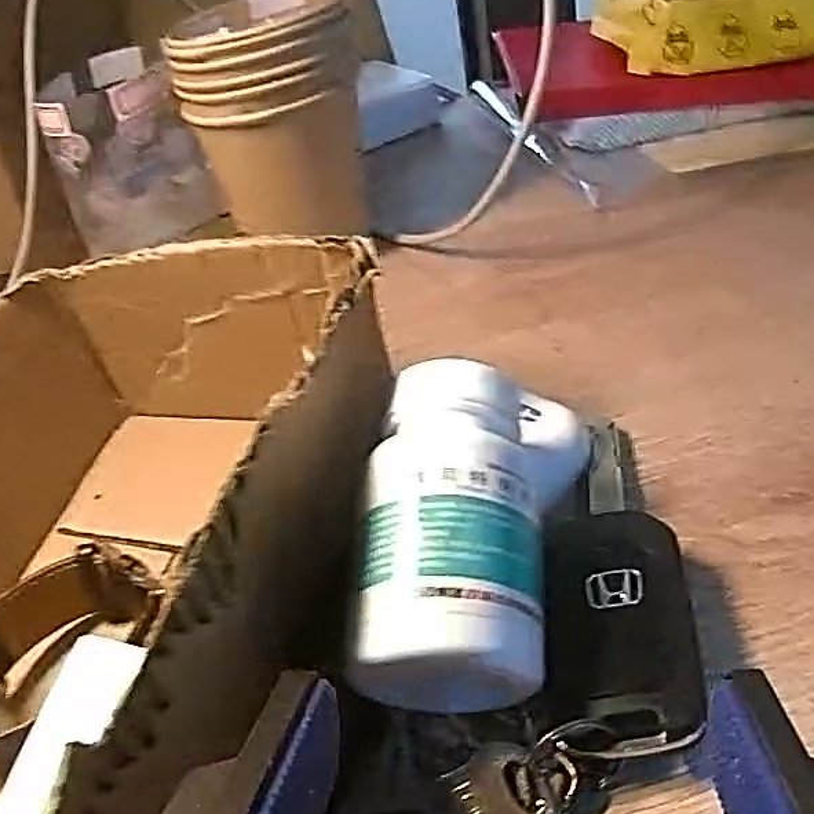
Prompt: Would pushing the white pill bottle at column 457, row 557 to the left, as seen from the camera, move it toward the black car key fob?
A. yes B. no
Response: B. no

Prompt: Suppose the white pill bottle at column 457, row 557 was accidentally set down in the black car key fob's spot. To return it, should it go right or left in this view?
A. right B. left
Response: B. left

